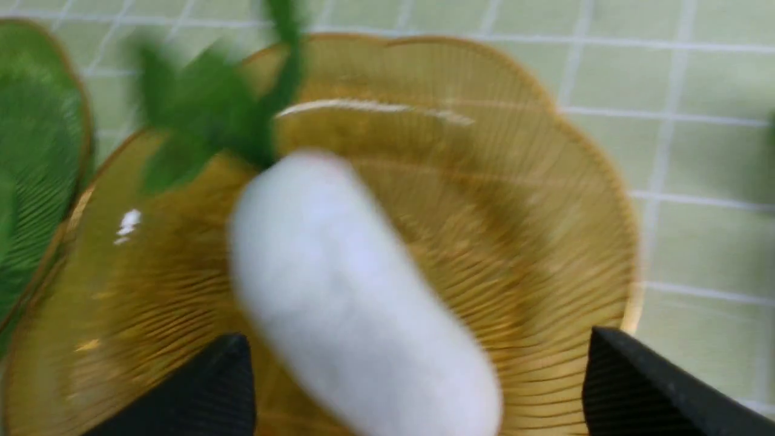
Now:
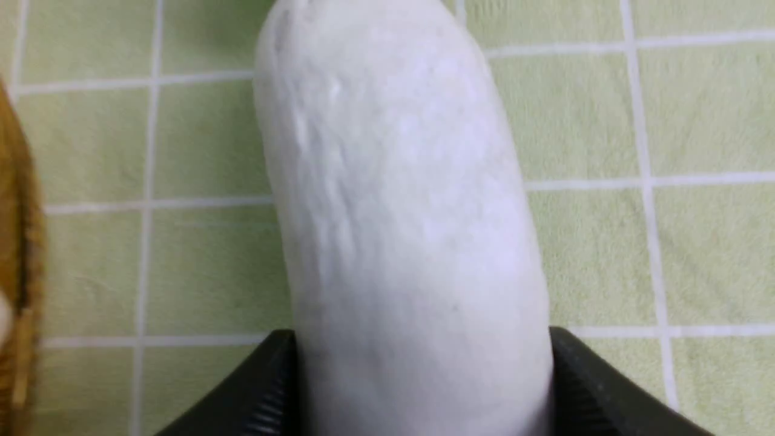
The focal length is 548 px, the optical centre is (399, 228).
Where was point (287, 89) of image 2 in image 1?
out of view
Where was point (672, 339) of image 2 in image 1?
out of view
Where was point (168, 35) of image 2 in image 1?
[684, 166]
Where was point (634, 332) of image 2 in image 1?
out of view
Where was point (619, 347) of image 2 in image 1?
out of view
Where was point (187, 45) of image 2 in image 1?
[700, 175]
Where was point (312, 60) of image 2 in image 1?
out of view
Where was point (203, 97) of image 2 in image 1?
[712, 215]
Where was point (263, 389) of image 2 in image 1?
on the gripper
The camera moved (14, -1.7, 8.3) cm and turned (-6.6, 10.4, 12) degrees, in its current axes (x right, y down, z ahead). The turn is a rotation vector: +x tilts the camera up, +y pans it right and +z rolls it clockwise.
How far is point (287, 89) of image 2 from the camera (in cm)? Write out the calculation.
Match in image 1: out of view, so can't triangulate
Depth ≈ 10.5 cm
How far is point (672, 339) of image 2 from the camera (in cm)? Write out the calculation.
Match in image 1: out of view, so can't triangulate
Depth ≈ 14.2 cm
